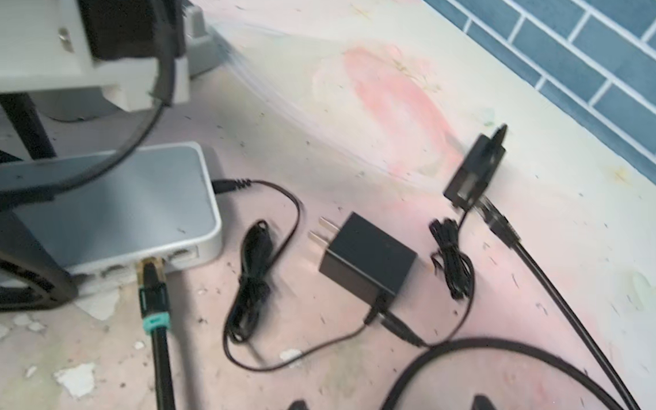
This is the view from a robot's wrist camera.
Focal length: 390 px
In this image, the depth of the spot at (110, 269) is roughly 8.3 inches.
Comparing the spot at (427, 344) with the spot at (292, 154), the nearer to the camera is the spot at (427, 344).
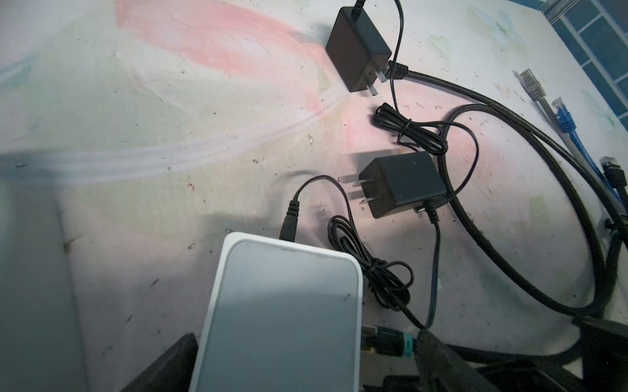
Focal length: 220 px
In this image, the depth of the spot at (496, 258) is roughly 7.0 inches.
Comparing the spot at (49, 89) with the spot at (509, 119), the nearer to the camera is the spot at (49, 89).
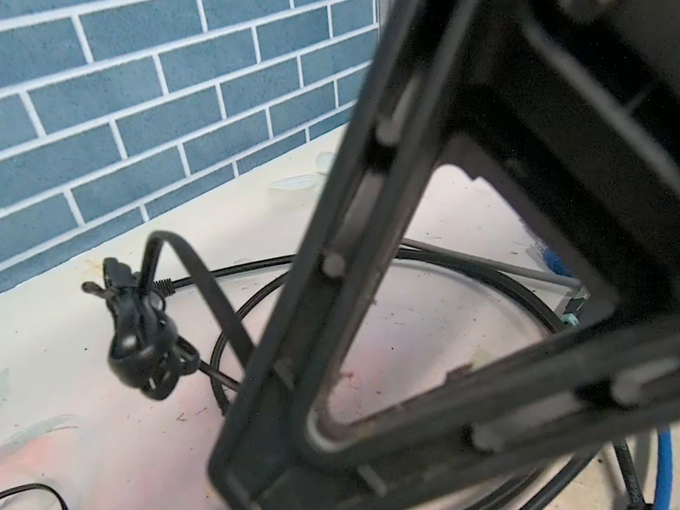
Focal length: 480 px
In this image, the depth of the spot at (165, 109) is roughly 20.5 inches.
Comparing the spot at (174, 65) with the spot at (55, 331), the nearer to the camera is the spot at (55, 331).
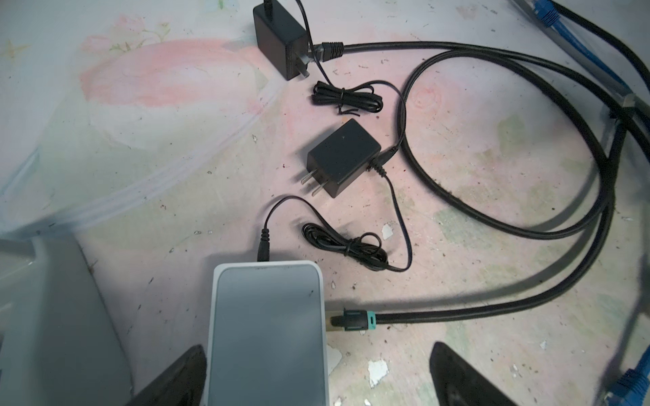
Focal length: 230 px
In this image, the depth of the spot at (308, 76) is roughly 9.0 inches.
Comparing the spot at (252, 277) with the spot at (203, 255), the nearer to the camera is the spot at (252, 277).
